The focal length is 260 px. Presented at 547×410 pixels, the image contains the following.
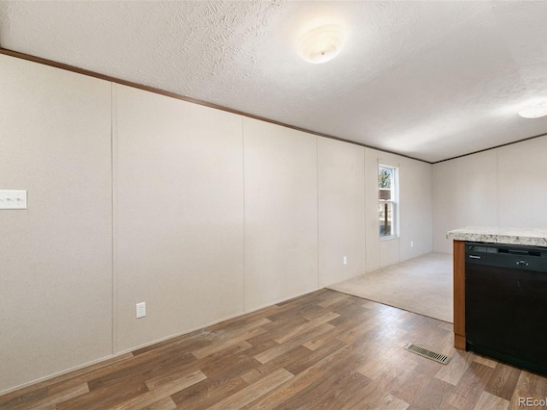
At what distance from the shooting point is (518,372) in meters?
1.91

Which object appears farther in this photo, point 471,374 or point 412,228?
point 412,228

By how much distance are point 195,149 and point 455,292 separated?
8.78ft

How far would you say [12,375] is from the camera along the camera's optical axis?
177 centimetres

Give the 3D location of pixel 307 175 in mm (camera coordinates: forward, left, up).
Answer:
(3723, -483, 417)

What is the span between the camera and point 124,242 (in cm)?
221

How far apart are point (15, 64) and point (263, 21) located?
1728mm

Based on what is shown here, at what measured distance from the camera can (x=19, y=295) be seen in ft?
5.91

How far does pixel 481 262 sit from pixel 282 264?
2041mm

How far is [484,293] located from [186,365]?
2.40 metres

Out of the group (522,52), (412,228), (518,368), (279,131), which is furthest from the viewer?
(412,228)

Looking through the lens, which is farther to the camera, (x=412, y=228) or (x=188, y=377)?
(x=412, y=228)

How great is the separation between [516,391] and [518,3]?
2.56m

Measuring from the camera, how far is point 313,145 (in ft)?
12.5

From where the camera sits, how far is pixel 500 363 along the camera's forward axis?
2.02 m

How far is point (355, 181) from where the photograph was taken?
4529mm

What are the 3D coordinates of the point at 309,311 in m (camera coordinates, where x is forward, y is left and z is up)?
(3.05, -0.42, -1.23)

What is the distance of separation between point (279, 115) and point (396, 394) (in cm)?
285

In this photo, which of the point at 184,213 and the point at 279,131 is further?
the point at 279,131

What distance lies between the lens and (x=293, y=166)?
3538mm

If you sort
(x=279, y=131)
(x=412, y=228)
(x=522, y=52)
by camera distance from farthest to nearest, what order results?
(x=412, y=228) > (x=279, y=131) > (x=522, y=52)

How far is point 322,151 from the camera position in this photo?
3.95 m

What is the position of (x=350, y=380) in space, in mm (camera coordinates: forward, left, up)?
(1852, -539, -1237)
